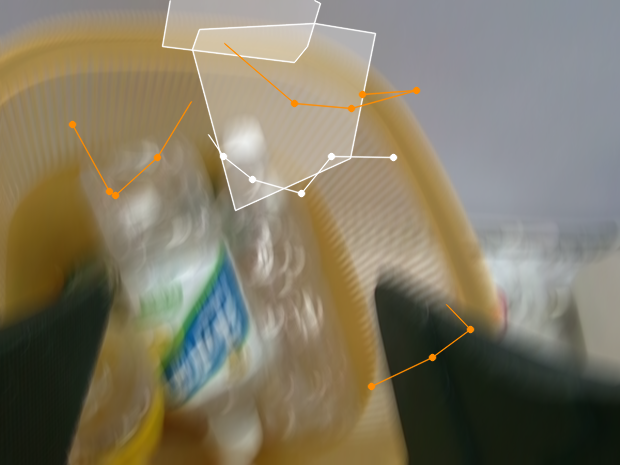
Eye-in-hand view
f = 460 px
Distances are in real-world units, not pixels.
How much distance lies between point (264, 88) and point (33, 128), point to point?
It's about 138 mm.
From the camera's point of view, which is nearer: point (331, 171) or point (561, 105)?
Going with point (331, 171).
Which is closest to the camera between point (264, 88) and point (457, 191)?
Point (264, 88) sits closer.
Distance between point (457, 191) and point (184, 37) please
It's about 466 mm.
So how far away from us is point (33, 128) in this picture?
Roughly 234 mm.
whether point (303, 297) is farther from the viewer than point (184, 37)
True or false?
True.
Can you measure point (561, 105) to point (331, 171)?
Straight line: 288 mm.
